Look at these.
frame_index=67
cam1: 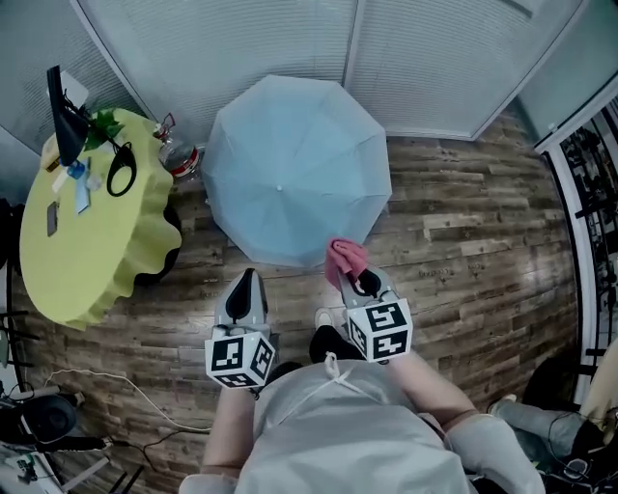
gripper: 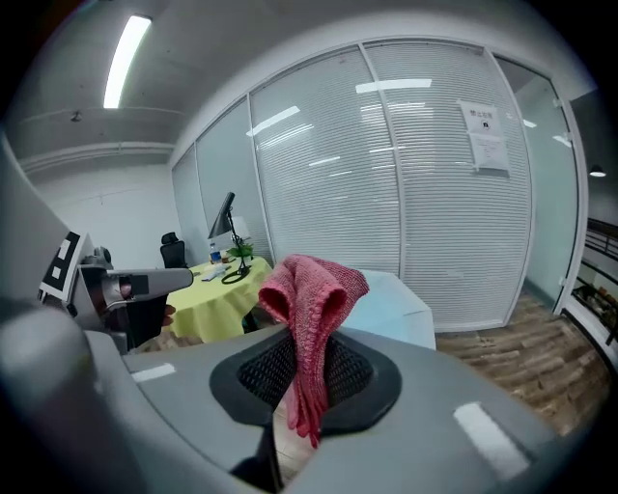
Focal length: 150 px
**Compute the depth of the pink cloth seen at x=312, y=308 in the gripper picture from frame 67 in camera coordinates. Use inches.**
3.2

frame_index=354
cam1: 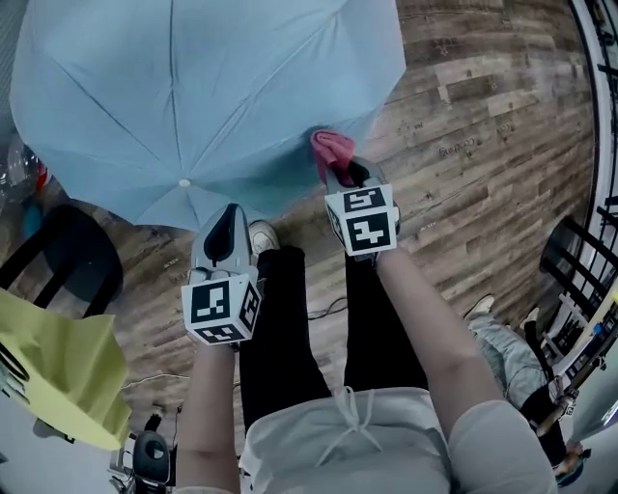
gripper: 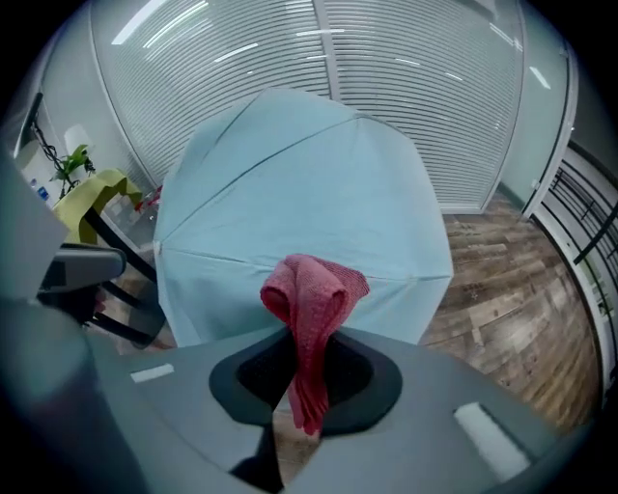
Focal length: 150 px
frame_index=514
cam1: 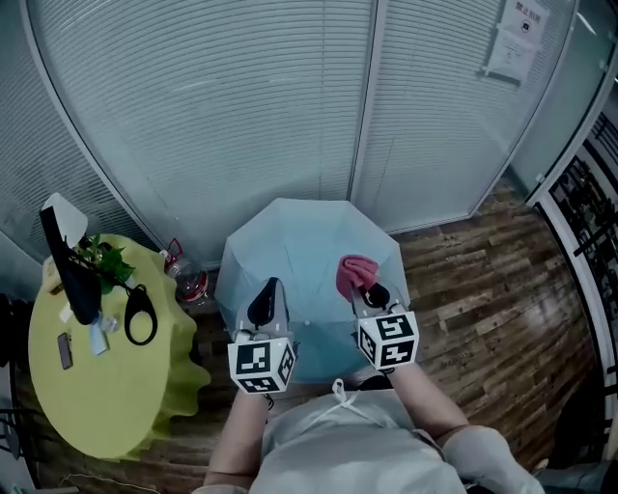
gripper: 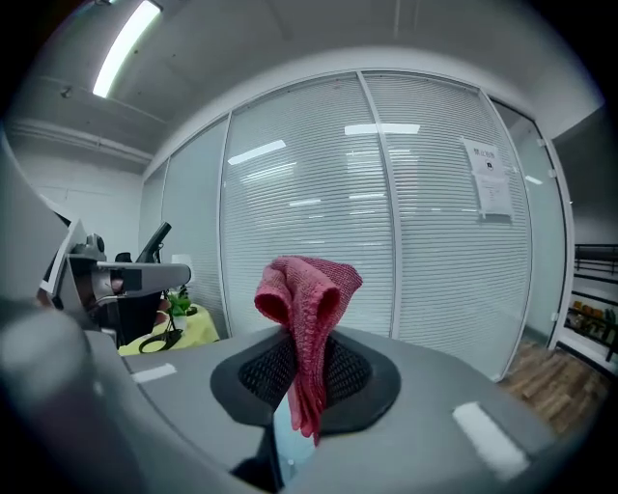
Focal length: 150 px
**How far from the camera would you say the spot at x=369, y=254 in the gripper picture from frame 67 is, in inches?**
40.1

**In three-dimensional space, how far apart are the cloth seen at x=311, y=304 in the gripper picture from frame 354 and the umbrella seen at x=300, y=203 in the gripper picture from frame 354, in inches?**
4.6

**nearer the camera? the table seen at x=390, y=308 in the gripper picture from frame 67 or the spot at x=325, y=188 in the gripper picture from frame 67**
table seen at x=390, y=308 in the gripper picture from frame 67

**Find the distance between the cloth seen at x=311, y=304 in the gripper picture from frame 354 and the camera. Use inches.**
3.2

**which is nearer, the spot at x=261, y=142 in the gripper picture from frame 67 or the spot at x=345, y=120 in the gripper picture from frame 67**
spot at x=345, y=120 in the gripper picture from frame 67

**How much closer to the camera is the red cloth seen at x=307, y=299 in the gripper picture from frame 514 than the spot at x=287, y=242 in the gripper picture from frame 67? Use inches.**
47.5

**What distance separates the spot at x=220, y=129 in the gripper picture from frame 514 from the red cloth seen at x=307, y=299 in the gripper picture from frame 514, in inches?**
63.2

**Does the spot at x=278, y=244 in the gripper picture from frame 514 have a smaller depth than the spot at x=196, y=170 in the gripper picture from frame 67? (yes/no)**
yes

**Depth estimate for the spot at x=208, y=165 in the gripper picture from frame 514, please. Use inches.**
39.0

